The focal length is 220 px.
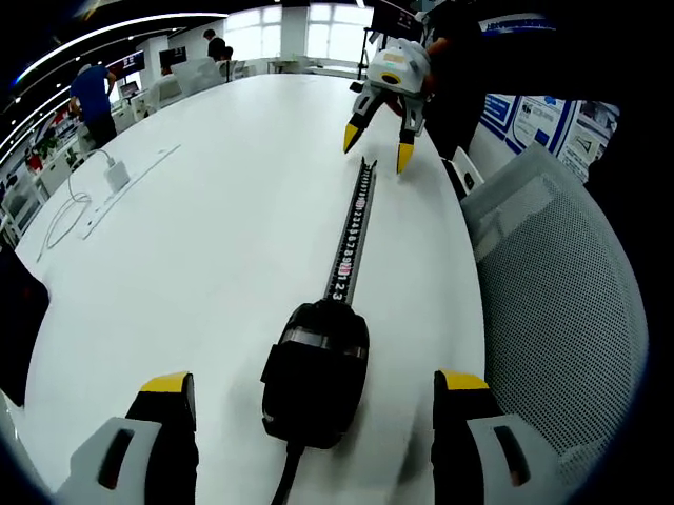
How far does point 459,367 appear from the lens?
0.168 meters

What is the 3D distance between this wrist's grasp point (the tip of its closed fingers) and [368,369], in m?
0.065

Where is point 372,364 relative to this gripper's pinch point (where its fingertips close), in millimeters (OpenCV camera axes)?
(36, 22, 53)

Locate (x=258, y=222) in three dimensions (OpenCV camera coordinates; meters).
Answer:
(-0.075, -0.050, 0.247)

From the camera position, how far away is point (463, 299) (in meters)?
0.212

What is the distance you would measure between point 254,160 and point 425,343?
0.356m

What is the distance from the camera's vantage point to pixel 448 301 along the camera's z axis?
0.685 ft

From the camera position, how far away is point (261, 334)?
0.176 meters

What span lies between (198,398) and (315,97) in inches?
35.06

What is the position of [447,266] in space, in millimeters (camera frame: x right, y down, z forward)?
(144, 1, 235)

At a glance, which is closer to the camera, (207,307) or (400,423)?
(400,423)

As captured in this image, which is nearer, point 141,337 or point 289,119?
point 141,337

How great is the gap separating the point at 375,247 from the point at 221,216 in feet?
0.609

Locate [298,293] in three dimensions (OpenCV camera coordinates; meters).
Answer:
(-0.023, 0.024, 0.201)

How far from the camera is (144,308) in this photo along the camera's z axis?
171 millimetres

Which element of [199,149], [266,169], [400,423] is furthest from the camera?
[199,149]

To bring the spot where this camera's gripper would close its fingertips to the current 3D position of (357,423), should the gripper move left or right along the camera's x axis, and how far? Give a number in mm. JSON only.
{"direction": "right", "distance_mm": 22}

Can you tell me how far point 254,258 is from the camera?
0.716 feet

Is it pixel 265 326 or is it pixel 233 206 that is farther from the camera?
pixel 233 206

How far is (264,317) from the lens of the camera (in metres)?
0.185

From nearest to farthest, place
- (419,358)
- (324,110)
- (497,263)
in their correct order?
(419,358), (497,263), (324,110)

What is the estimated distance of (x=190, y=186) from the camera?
28.3cm

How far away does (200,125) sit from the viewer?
45.1 cm

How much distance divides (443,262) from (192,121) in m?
0.735

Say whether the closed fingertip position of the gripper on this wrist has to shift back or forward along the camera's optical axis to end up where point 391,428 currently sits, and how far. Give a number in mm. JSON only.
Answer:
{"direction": "forward", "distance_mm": 22}

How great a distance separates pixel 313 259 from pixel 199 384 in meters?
0.159
